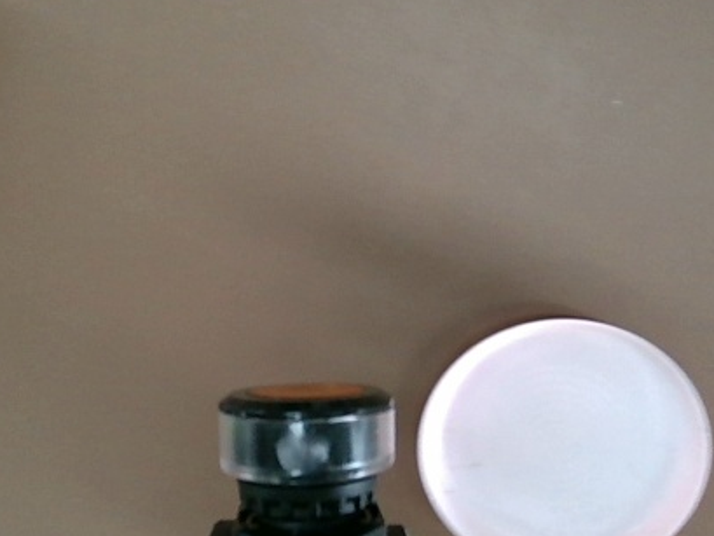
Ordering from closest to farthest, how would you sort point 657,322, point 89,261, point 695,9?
point 695,9, point 657,322, point 89,261

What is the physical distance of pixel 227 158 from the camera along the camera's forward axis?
462mm

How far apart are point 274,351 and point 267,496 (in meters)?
0.347

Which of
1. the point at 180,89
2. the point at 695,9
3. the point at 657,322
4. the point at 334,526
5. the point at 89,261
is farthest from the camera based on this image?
the point at 89,261

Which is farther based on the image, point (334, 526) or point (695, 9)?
point (695, 9)

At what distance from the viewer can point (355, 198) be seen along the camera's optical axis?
452mm

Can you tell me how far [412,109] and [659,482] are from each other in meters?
0.296

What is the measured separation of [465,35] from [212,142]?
17.8cm

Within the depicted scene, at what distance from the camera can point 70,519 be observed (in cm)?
53.5

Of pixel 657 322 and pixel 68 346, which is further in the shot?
pixel 68 346

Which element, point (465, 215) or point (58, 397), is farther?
point (58, 397)

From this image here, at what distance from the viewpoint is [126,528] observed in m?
0.528

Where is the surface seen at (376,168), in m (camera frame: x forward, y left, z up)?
(0.446, -0.013, 0.064)

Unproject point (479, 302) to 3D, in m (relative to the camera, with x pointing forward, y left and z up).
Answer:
(0.449, -0.081, -0.024)

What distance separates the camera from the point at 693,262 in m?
0.422

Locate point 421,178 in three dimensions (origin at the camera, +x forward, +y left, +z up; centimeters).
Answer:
(44.2, -4.2, 5.7)

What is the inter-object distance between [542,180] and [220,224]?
21.6 centimetres

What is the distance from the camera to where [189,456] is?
50.7cm

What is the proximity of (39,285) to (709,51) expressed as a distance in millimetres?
476

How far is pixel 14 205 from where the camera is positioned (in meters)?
0.495

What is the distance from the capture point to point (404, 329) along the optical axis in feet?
1.512

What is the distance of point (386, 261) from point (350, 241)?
0.028m

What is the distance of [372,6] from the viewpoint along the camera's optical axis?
430 mm
